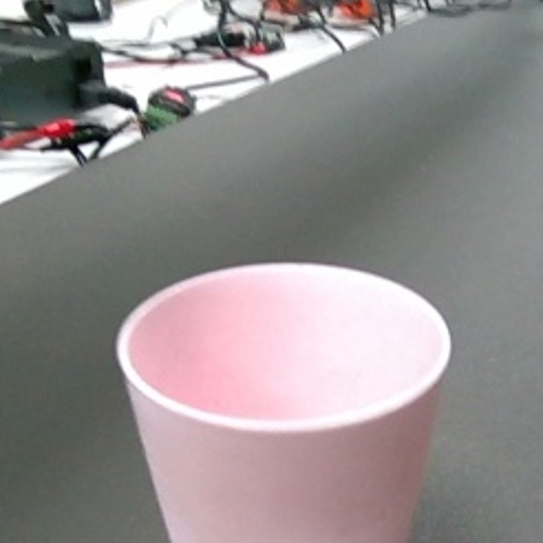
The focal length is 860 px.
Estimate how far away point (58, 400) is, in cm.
32.2
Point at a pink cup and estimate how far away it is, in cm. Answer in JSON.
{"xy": [281, 380], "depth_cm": 23.4}
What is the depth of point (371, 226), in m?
0.482
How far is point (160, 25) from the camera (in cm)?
107.9
